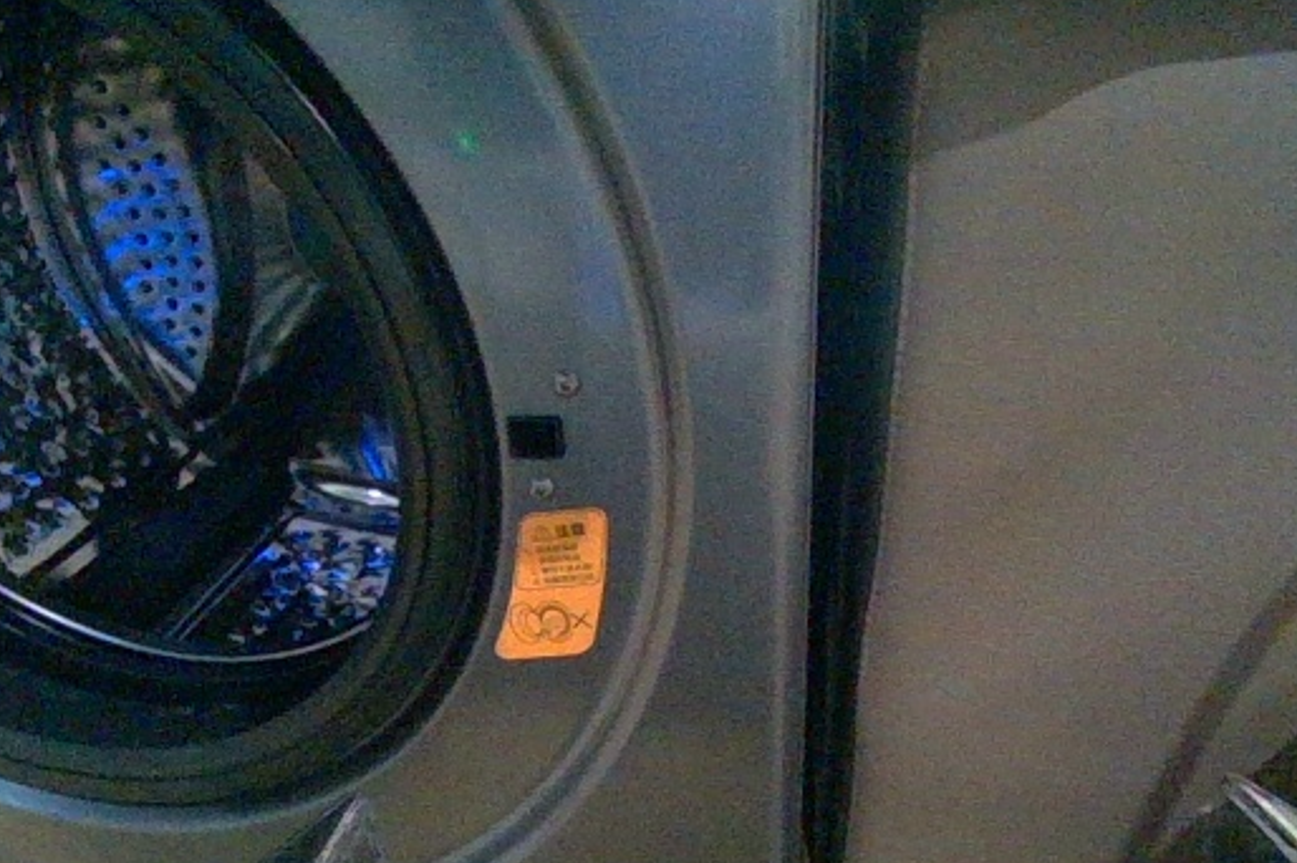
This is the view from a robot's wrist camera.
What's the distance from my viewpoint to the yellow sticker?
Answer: 35.2 centimeters
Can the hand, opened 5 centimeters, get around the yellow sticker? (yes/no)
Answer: yes
